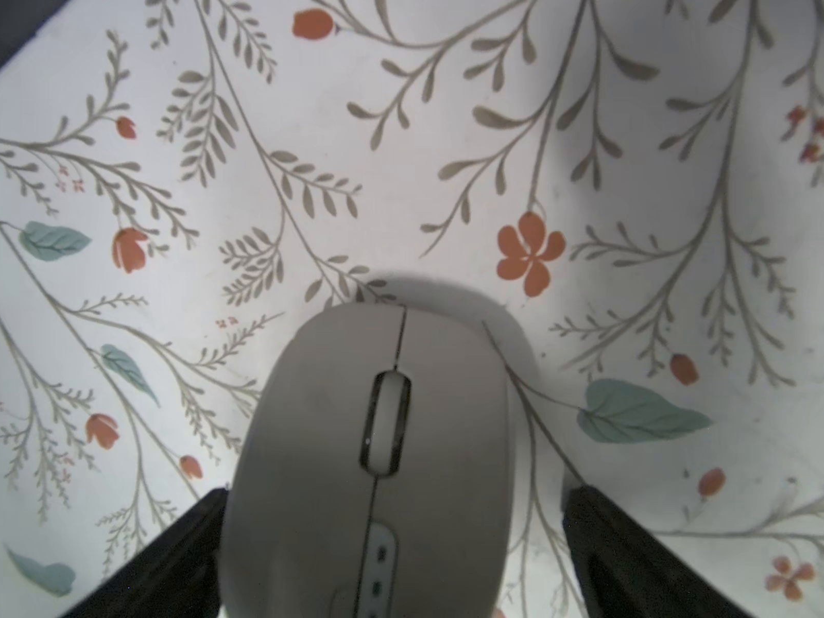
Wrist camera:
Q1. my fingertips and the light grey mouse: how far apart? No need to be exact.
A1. Around 3cm

